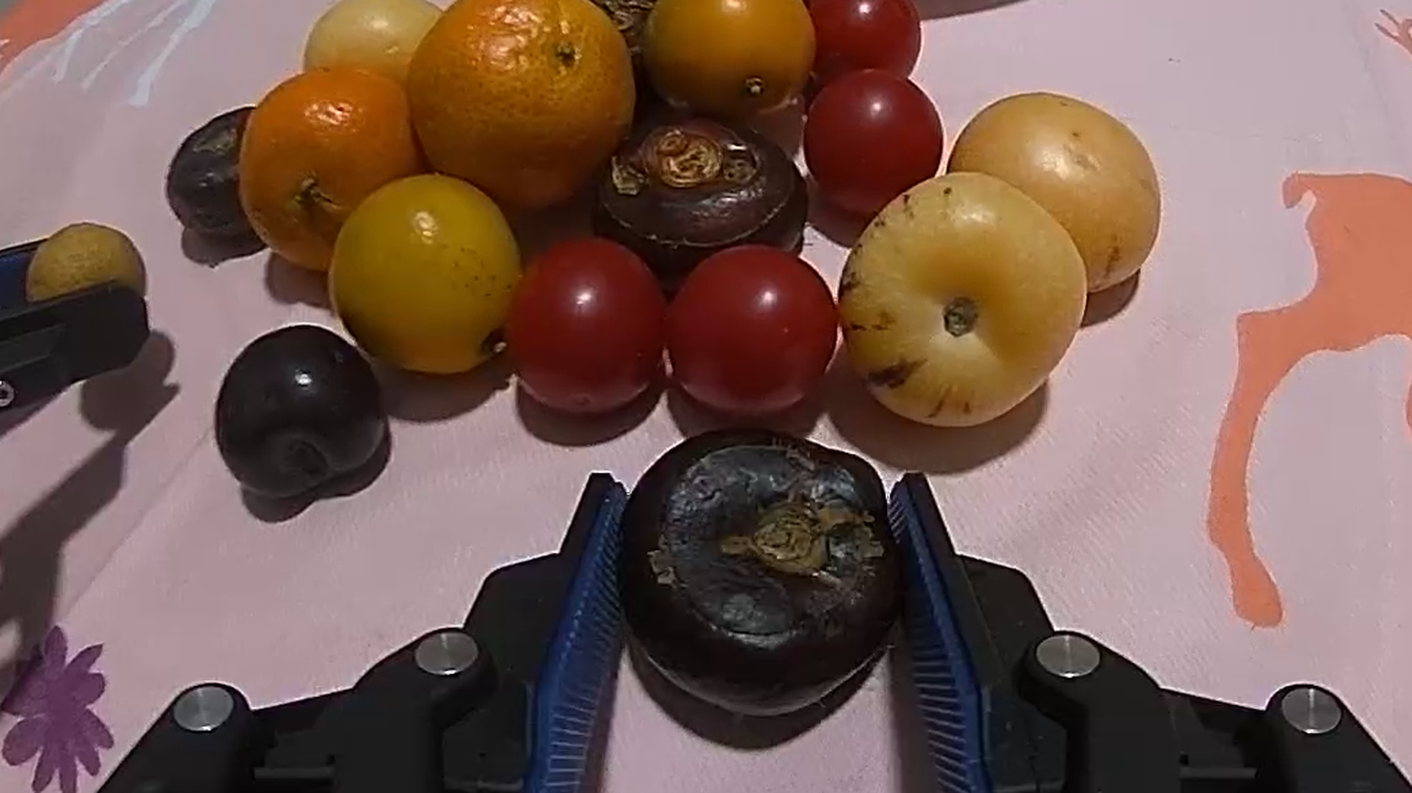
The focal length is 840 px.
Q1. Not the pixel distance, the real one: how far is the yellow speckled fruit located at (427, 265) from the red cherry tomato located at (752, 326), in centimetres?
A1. about 5.7 cm

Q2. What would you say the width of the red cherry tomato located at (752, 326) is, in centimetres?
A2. about 2.7 cm

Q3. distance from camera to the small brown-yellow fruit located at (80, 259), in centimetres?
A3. about 13.2 cm

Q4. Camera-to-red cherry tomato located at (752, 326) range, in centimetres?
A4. about 12.9 cm

